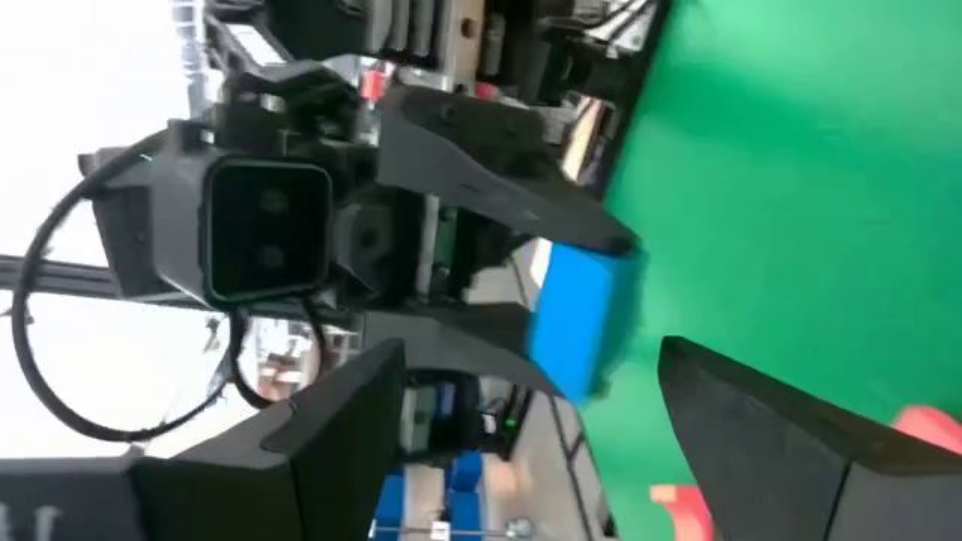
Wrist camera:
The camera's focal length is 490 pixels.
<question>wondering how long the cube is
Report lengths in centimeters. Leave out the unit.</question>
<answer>3.2</answer>
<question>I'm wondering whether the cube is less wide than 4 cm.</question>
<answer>yes</answer>
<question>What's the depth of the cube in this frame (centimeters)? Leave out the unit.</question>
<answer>10.2</answer>
